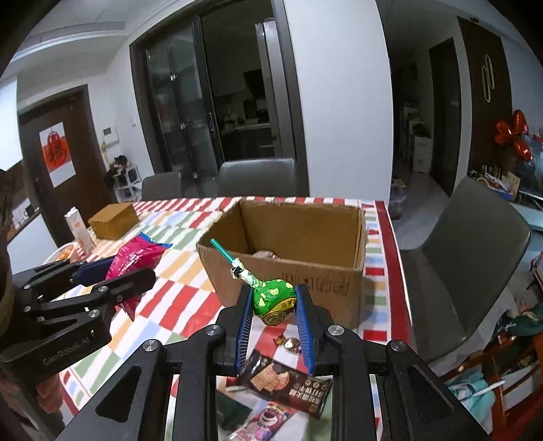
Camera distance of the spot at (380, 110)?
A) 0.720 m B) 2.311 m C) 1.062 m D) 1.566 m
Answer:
C
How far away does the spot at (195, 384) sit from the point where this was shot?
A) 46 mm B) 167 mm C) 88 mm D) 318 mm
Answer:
A
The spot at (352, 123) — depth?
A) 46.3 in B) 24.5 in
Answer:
A
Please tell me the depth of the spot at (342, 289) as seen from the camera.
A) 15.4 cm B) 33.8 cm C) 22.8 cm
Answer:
C
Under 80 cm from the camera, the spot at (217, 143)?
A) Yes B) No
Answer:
B
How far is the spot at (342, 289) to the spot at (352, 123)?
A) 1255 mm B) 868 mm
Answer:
A
